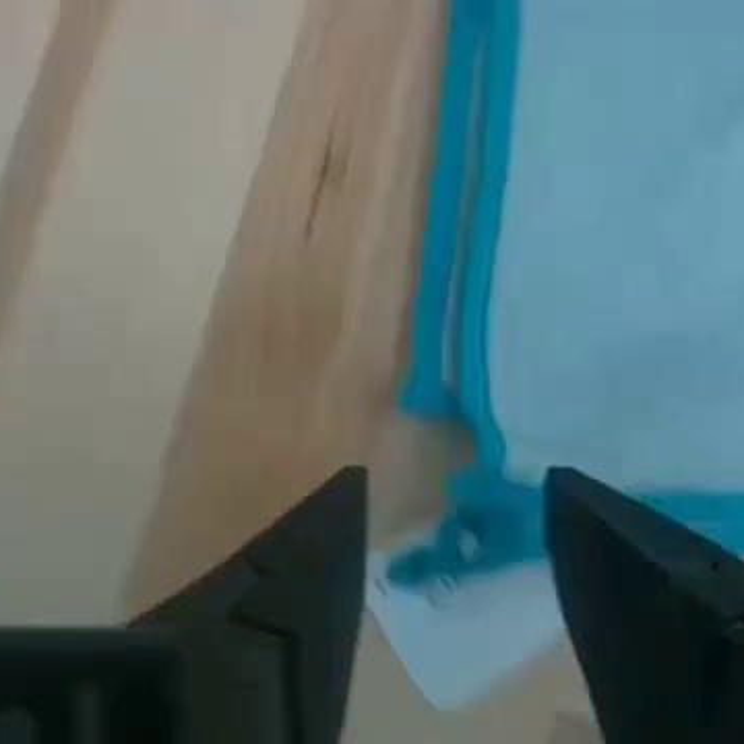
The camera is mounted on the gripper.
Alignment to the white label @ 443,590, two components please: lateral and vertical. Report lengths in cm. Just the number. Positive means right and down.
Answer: -0.1, 3.1
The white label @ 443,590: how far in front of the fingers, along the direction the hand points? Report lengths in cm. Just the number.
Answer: 1.4
